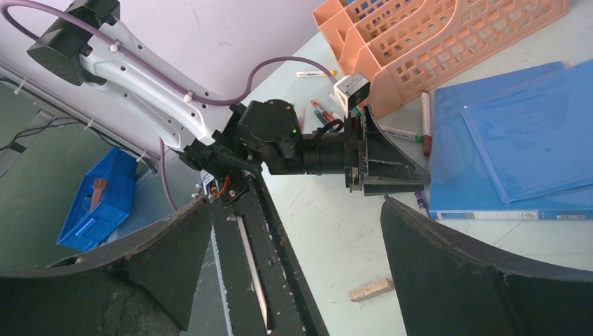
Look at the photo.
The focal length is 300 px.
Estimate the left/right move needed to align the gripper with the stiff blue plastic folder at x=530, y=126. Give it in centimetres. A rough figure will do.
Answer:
It comes to 29 centimeters right.
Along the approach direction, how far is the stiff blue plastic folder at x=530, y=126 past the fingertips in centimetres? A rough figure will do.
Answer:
20 centimeters along the approach axis.
